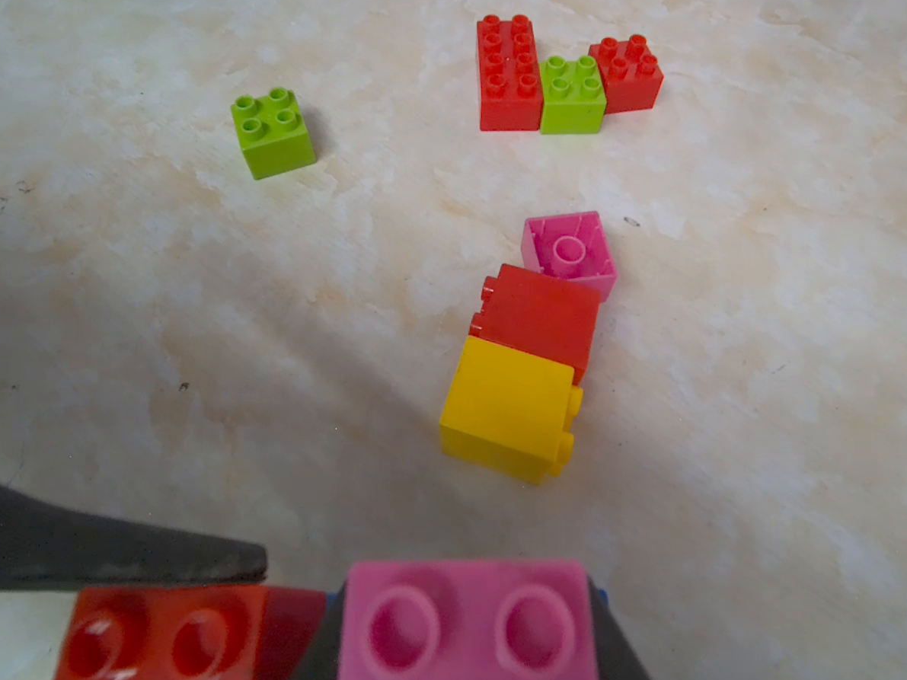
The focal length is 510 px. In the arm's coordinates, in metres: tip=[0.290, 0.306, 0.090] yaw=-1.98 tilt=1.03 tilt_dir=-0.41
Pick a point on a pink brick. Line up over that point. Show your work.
Pink brick: pixel (470, 665)
Going straight down, the gripper lands at: (471, 600)
Gap right in the picture: about 0.000 m
Gap up in the picture: about -0.009 m
Picture right, in the arm's axes = (cos(yaw), sin(yaw)) = (cos(-1.98), sin(-1.98)) = (-0.398, -0.917)
Picture up, in the arm's axes = (-sin(yaw), cos(yaw)) = (0.917, -0.398)
Move = gap right * picture right + gap up * picture up = 0.000 * (-0.398, -0.917) + (-0.009) * (0.917, -0.398) = (-0.008, 0.004) m
Goal = tip + move = (0.290, 0.306) + (-0.008, 0.004) = (0.282, 0.310) m
Length of the move = sqrt((-0.008)^2 + 0.004^2) = 0.009 m
Already lined up (within 0.02 m)? 0.009 < 0.02, so yes
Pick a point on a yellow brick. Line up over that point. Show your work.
Yellow brick: pixel (504, 407)
Going straight down, the gripper lands at: (471, 600)
Gap right in the picture: about 0.011 m
Gap up in the picture: about 0.057 m
Picture right, in the arm's axes = (cos(yaw), sin(yaw)) = (cos(-1.98), sin(-1.98)) = (-0.398, -0.917)
Picture up, in the arm's axes = (-sin(yaw), cos(yaw)) = (0.917, -0.398)
Move = gap right * picture right + gap up * picture up = 0.011 * (-0.398, -0.917) + 0.057 * (0.917, -0.398) = (0.048, -0.033) m
Goal = tip + move = (0.290, 0.306) + (0.048, -0.033) = (0.338, 0.273) m
Length of the move = sqrt(0.048^2 + (-0.033)^2) = 0.058 m
Already lined up (within 0.02 m)? 0.058 >= 0.02, so no
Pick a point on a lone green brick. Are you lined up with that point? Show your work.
Lone green brick: pixel (272, 132)
Going straight down, the gripper lands at: (471, 600)
Gap right in the picture: about -0.095 m
Gap up in the picture: about 0.187 m
Picture right, in the arm's axes = (cos(yaw), sin(yaw)) = (cos(-1.98), sin(-1.98)) = (-0.398, -0.917)
Picture up, in the arm's axes = (-sin(yaw), cos(yaw)) = (0.917, -0.398)
Move = gap right * picture right + gap up * picture up = -0.095 * (-0.398, -0.917) + 0.187 * (0.917, -0.398) = (0.209, 0.013) m
Goal = tip + move = (0.290, 0.306) + (0.209, 0.013) = (0.499, 0.319) m
Length of the move = sqrt(0.209^2 + 0.013^2) = 0.209 m
Lined up (within 0.02 m)? 0.209 >= 0.02, so no
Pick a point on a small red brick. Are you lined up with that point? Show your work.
Small red brick: pixel (626, 75)
Going straight down, the gripper lands at: (471, 600)
Gap right in the picture: about 0.080 m
Gap up in the picture: about 0.234 m
Picture right, in the arm's axes = (cos(yaw), sin(yaw)) = (cos(-1.98), sin(-1.98)) = (-0.398, -0.917)
Picture up, in the arm's axes = (-sin(yaw), cos(yaw)) = (0.917, -0.398)
Move = gap right * picture right + gap up * picture up = 0.080 * (-0.398, -0.917) + 0.234 * (0.917, -0.398) = (0.183, -0.166) m
Goal = tip + move = (0.290, 0.306) + (0.183, -0.166) = (0.473, 0.140) m
Length of the move = sqrt(0.183^2 + (-0.166)^2) = 0.247 m
Lined up (within 0.02 m)? 0.247 >= 0.02, so no
